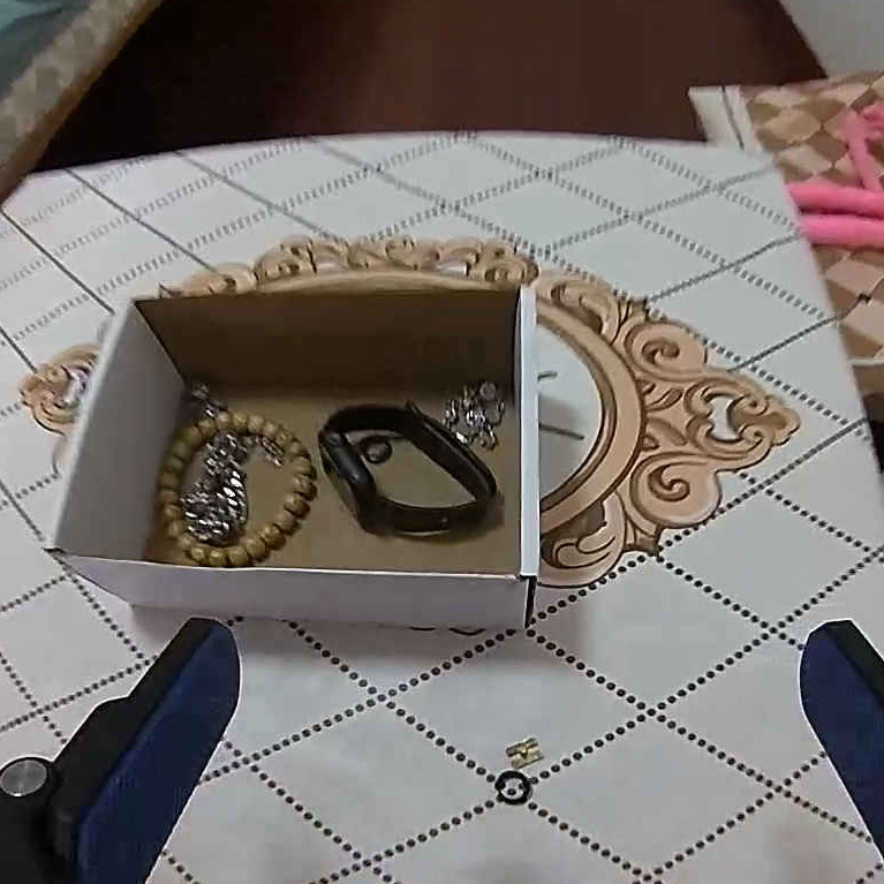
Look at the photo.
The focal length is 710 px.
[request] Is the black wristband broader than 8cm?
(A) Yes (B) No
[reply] (B)
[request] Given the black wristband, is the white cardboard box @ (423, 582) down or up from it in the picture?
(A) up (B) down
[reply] (B)
